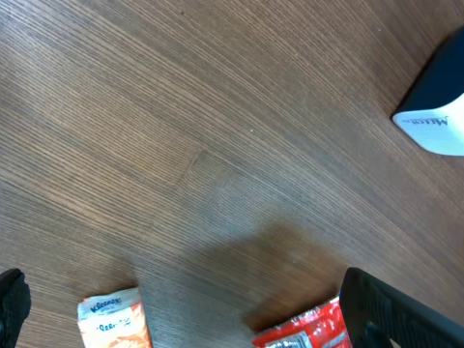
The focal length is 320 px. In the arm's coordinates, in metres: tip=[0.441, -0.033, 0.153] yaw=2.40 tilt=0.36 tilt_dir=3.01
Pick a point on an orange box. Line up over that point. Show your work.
Orange box: pixel (112, 319)
Spot straight below the gripper: (122, 167)
Error right in the picture: about -0.015 m
Error up in the picture: about -0.117 m
Picture right, in the arm's axes = (cos(yaw), sin(yaw)) = (cos(2.40), sin(2.40)) = (-0.737, 0.675)
Picture up, in the arm's axes = (-sin(yaw), cos(yaw)) = (-0.675, -0.737)
Move = error right * picture right + error up * picture up = -0.015 * (-0.737, 0.675) + (-0.117) * (-0.675, -0.737) = (0.090, 0.076) m
Goal = tip + move = (0.441, -0.033) + (0.090, 0.076) = (0.531, 0.043) m
Distance to move = sqrt(0.090^2 + 0.076^2) = 0.118 m
Lined up already (within 0.02 m)? 0.118 >= 0.02, so no
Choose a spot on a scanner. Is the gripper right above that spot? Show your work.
Scanner: pixel (455, 106)
Spot straight below the gripper: (122, 167)
Error right in the picture: about 0.270 m
Error up in the picture: about 0.050 m
Picture right, in the arm's axes = (cos(yaw), sin(yaw)) = (cos(2.40), sin(2.40)) = (-0.737, 0.675)
Picture up, in the arm's axes = (-sin(yaw), cos(yaw)) = (-0.675, -0.737)
Move = error right * picture right + error up * picture up = 0.270 * (-0.737, 0.675) + 0.050 * (-0.675, -0.737) = (-0.233, 0.145) m
Goal = tip + move = (0.441, -0.033) + (-0.233, 0.145) = (0.208, 0.112) m
Distance to move = sqrt((-0.233)^2 + 0.145^2) = 0.274 m
Lined up (within 0.02 m)? 0.274 >= 0.02, so no
